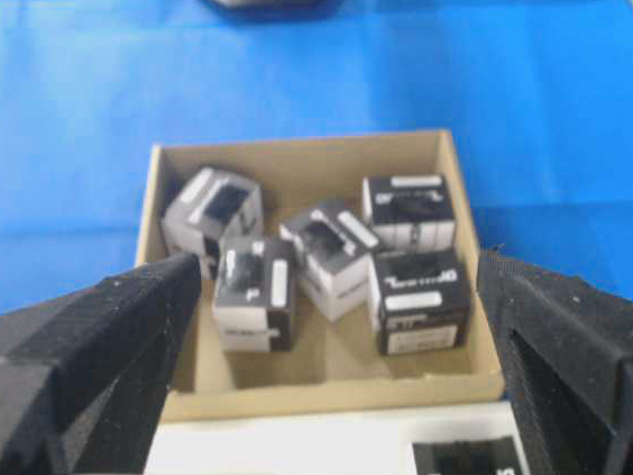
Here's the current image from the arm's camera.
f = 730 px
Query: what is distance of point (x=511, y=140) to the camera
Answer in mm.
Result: 617 mm.
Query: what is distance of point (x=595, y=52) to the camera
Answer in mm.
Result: 682 mm.
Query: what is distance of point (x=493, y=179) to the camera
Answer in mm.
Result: 592 mm.
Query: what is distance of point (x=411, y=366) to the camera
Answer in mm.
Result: 490 mm.
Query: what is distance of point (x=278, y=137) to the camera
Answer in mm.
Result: 629 mm.
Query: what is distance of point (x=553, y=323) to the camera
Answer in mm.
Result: 112 mm.
